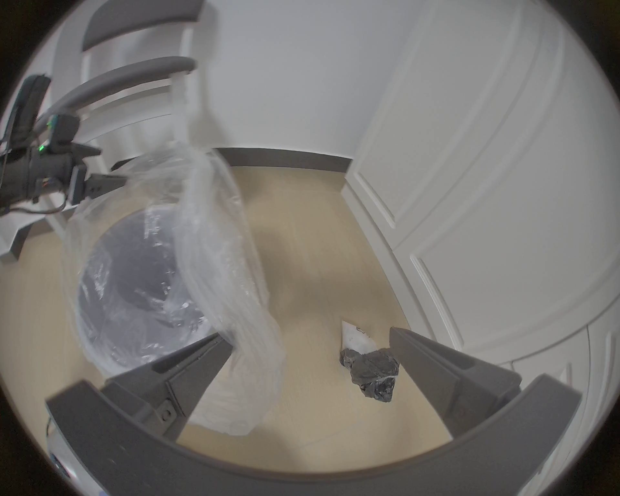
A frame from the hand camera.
From the lens, pixel x=335, y=273 is about 19.8 in away.
From where the picture was taken, pixel x=353, y=283 is about 19.5 in away.
The estimated distance from pixel x=335, y=273 to pixel x=353, y=283 is 2.5 in.
